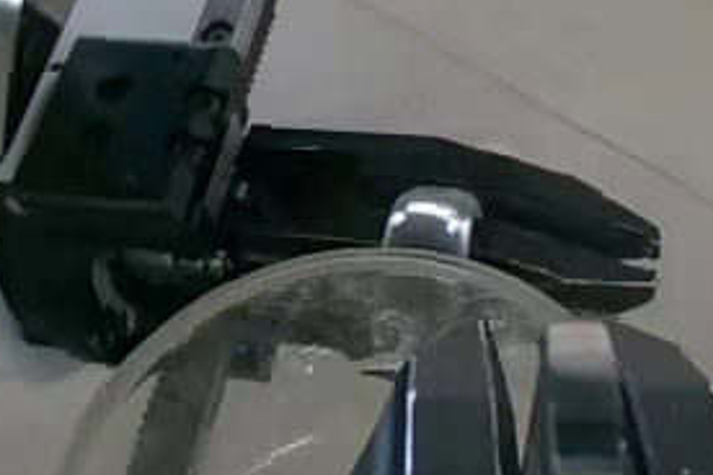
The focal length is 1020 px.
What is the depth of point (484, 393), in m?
0.08
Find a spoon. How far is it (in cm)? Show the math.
Position in the image: (432, 220)
Endpoints: (391, 214), (473, 225)
Apparent size = √((473 - 391)² + (225 - 214)²) = 83 px
Physical size ≈ 1.4 cm
Depth = focal length × physical size / apparent size = 1020 × 1.4 / 83 = 17.2 cm
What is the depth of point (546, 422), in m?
0.07
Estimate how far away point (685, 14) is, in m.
0.37
